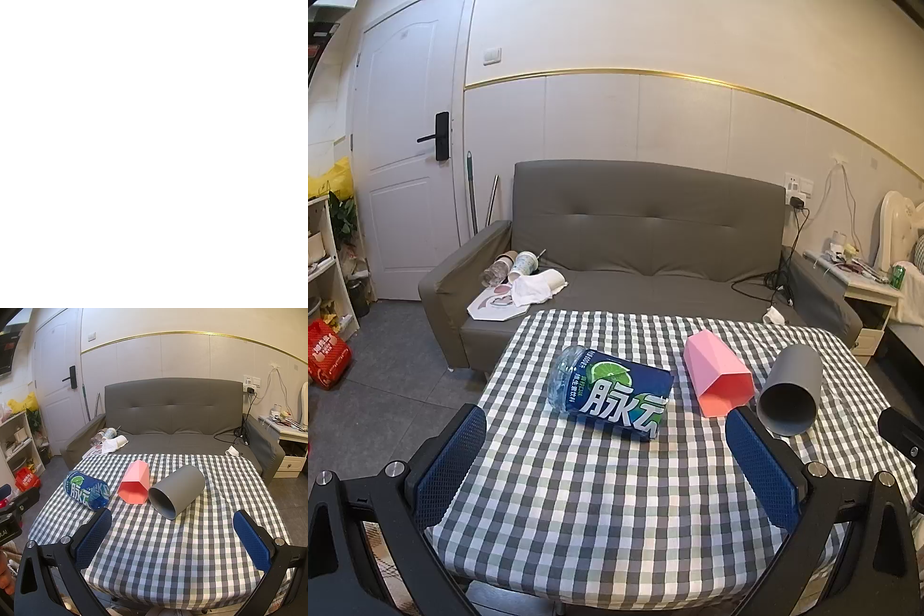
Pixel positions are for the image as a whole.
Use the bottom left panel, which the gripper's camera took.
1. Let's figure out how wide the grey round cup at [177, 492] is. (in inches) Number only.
2.6
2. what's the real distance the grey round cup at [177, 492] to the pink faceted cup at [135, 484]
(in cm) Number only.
10.1
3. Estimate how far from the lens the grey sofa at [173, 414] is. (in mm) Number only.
1090
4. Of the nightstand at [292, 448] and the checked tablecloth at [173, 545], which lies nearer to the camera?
checked tablecloth
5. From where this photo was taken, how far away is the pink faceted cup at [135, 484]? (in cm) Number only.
29.8
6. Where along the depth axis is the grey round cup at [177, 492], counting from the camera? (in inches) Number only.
9.6
